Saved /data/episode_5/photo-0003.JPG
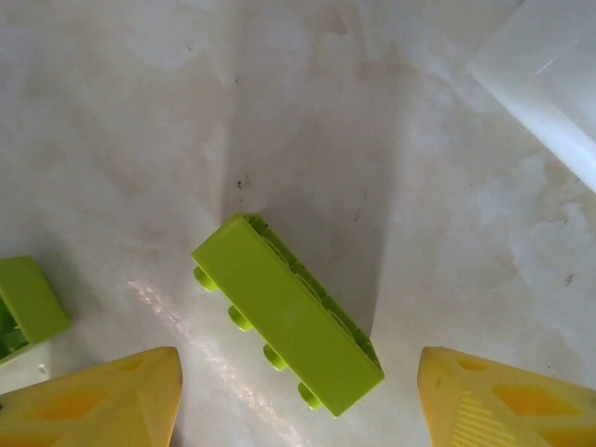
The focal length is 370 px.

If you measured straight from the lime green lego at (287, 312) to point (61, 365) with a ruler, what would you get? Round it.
4 inches
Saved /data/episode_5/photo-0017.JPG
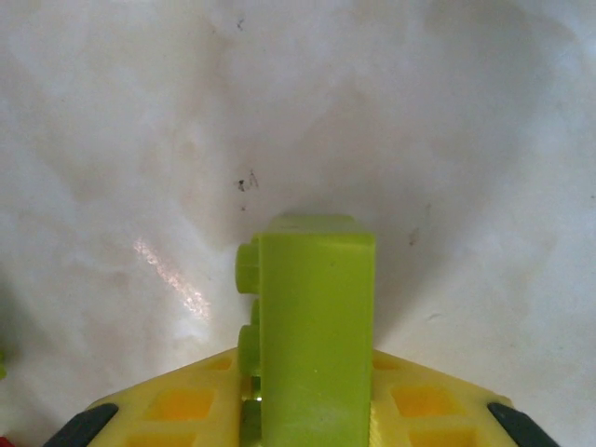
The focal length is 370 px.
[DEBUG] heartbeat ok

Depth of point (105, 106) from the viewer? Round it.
4 inches
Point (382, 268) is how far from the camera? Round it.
4 inches
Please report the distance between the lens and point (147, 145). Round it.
4 inches
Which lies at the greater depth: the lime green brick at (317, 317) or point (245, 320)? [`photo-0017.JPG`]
Point (245, 320)
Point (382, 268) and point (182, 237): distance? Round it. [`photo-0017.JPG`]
2 inches
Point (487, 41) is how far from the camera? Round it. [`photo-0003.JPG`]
5 inches
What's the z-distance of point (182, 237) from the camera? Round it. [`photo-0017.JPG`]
4 inches
